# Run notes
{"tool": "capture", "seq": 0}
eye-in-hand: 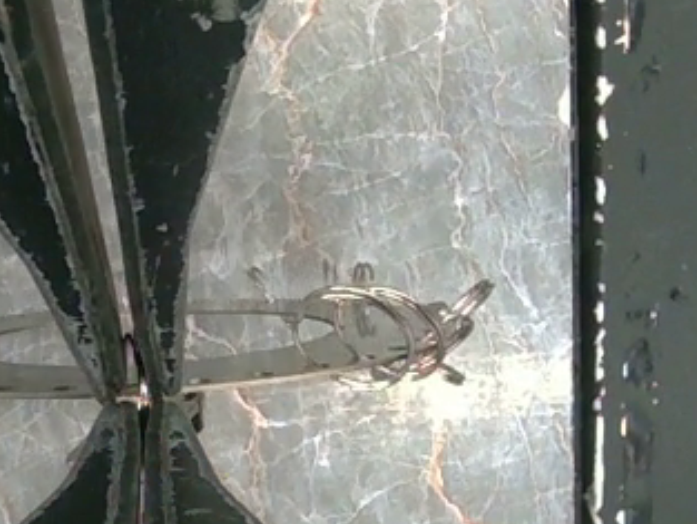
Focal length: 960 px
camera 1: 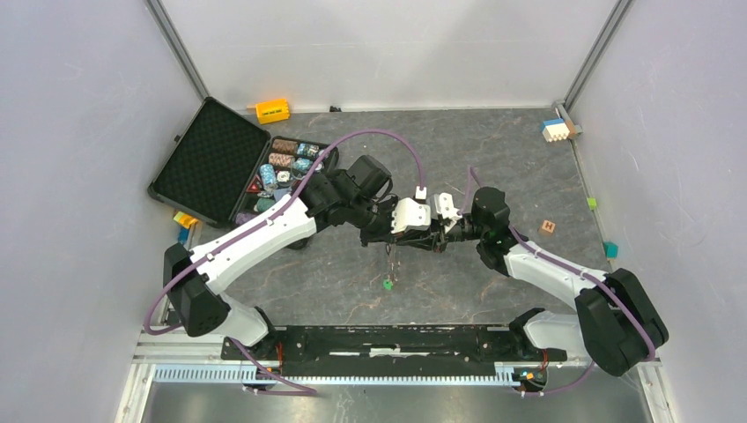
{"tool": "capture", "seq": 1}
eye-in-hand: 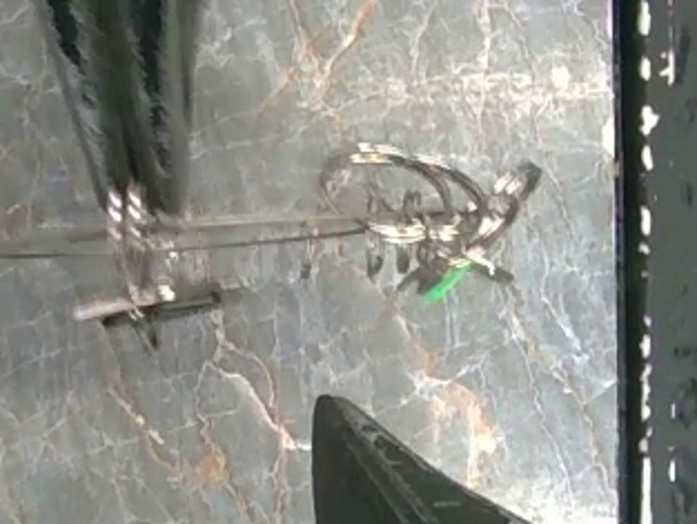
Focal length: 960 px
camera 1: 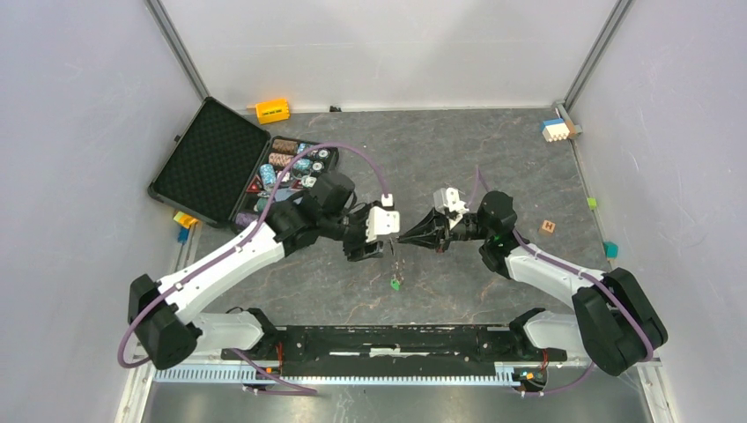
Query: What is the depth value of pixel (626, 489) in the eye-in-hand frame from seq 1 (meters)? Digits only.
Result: 0.339
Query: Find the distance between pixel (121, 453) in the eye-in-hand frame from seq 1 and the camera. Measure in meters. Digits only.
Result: 0.324
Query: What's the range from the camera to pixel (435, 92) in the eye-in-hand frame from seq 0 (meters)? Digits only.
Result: 0.335
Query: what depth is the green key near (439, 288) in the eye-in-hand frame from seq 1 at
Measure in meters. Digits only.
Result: 0.336
